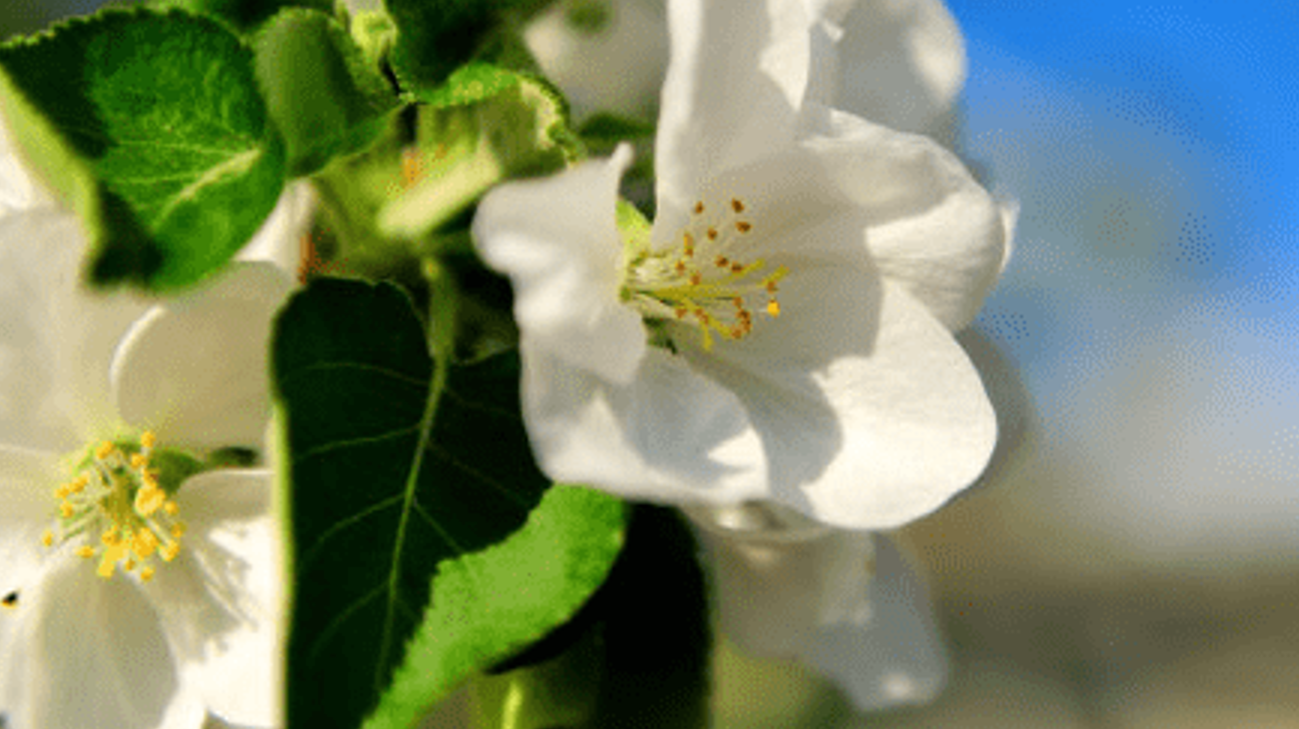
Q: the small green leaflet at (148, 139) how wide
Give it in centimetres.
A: Approx. 2 cm.
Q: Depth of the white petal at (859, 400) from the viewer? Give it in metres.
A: Approx. 0.18 m.
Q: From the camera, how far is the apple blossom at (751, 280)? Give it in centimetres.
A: Approx. 18 cm.
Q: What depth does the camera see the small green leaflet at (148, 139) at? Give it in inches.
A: Approx. 7 in.
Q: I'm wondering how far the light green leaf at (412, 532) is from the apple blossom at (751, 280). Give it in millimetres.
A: Approx. 34 mm.
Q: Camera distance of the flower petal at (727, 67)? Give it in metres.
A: Approx. 0.17 m.
